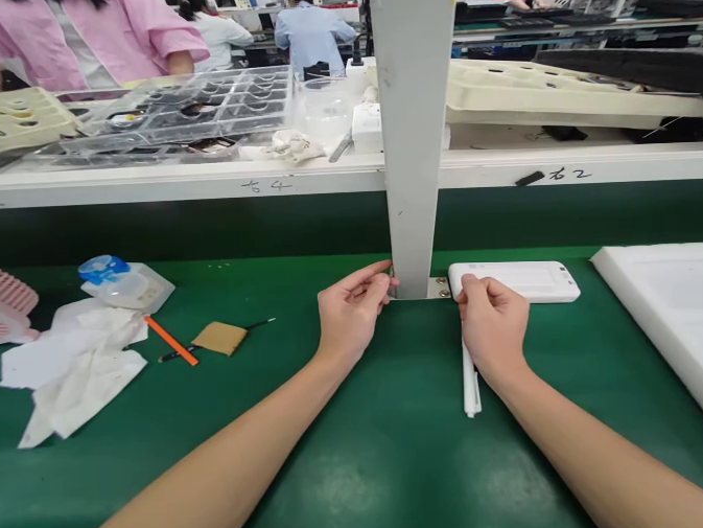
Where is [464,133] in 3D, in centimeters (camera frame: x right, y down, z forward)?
(12.7, -19.1, 32.5)

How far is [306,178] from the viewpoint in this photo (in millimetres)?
287

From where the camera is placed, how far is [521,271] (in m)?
0.405

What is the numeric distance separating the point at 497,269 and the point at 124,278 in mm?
449

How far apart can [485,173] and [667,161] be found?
0.167 meters

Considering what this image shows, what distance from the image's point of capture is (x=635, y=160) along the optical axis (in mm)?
254

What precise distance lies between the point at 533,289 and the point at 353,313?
0.724 feet

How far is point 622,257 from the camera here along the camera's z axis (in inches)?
15.41

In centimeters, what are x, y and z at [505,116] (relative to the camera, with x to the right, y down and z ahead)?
(12.4, -15.4, 22.7)

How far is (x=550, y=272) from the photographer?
1.315ft

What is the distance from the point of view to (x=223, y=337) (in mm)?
429

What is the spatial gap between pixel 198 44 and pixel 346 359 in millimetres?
1181

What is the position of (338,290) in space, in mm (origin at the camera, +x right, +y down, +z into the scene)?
(-12, 34, 364)

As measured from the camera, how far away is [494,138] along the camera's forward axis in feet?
1.020

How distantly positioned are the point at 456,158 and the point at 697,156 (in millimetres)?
221

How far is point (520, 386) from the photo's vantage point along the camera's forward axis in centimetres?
30.7

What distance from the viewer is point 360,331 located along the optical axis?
13.41 inches
